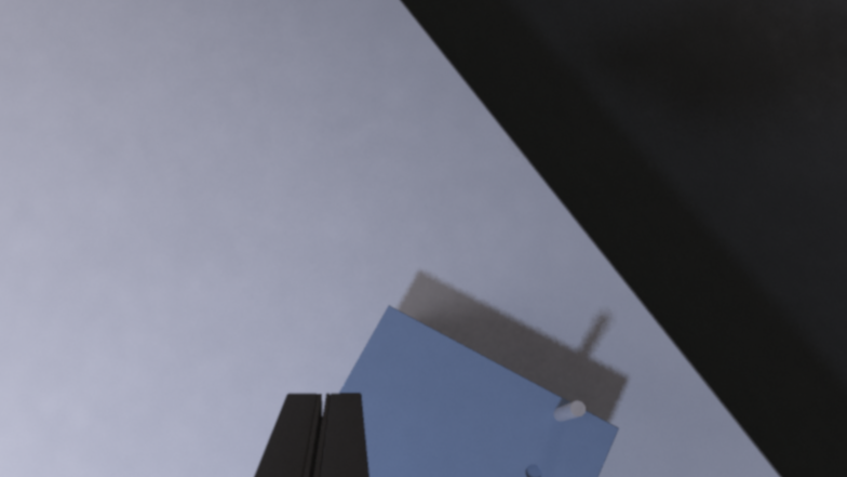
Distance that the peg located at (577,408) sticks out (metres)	0.04
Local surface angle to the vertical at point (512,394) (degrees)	90
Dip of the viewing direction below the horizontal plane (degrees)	70
